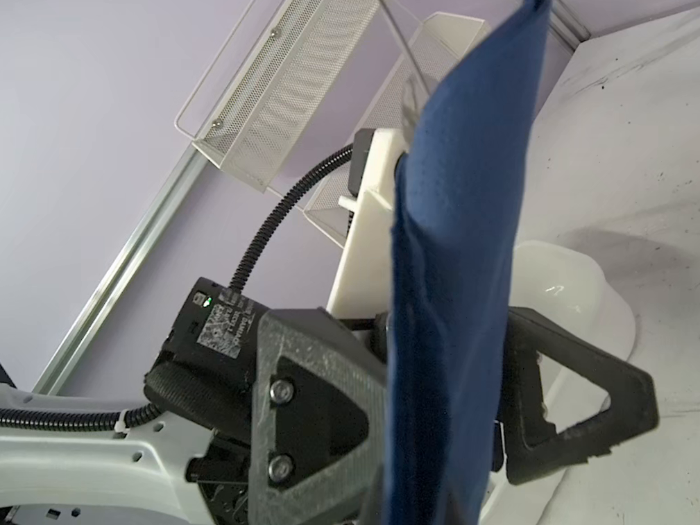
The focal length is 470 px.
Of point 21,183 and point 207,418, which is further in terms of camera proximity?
point 21,183

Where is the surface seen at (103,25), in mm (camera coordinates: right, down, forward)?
(-308, -285, 612)

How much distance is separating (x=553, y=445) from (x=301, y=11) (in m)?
0.619

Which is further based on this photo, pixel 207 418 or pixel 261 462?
pixel 207 418

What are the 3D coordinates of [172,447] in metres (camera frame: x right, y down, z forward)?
(-0.104, 0.103, 0.310)

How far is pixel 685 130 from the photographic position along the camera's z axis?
1.393ft

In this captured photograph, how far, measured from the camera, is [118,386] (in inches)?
28.03

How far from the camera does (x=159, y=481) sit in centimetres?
30.8

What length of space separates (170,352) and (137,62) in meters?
0.517

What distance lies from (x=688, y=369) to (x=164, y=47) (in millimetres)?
673

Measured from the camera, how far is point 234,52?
0.645 m

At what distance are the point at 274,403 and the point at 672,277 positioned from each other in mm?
368

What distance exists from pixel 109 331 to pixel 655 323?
0.664m

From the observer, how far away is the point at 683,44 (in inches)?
18.97

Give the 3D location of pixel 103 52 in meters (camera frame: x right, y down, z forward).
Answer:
(-0.310, -0.254, 0.619)

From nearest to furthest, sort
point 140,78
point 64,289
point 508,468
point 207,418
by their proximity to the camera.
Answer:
point 508,468
point 207,418
point 140,78
point 64,289

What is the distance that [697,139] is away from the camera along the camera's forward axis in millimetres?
407

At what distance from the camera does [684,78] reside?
45.8 cm

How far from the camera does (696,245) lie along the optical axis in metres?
0.361

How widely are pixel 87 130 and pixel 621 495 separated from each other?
2.267ft

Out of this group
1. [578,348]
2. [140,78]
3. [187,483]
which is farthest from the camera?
[140,78]

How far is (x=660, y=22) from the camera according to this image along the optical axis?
0.537 metres
